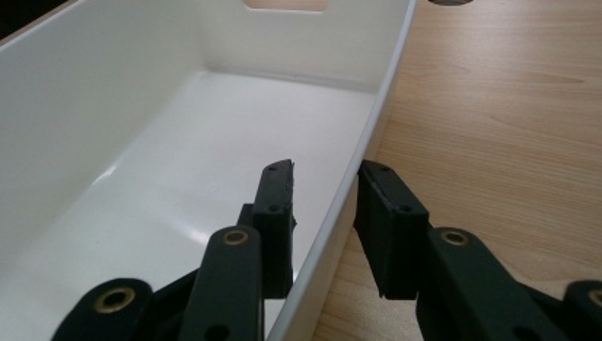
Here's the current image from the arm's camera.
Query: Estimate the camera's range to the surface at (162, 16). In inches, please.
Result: 9.7 in
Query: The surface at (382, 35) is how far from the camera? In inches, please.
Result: 8.9 in
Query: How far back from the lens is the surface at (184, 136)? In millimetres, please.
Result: 244 mm
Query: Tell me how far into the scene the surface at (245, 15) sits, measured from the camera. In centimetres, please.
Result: 25.1 cm
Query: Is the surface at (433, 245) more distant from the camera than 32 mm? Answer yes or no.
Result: Yes
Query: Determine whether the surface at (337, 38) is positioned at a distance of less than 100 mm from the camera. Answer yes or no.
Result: No
